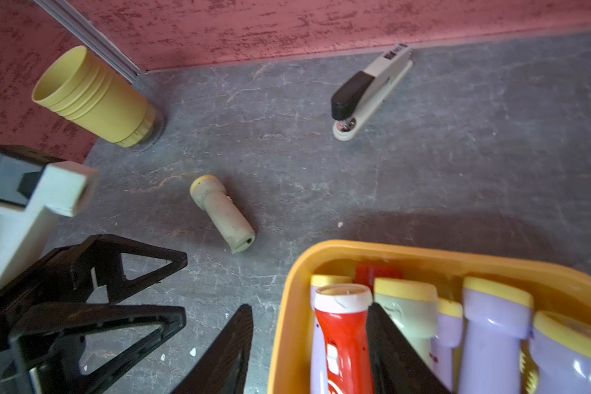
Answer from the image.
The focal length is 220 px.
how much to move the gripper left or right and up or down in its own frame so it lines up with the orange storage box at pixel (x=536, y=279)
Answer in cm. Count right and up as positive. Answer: (17.0, -3.8)
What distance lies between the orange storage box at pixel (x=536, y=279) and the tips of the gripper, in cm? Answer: 18.3
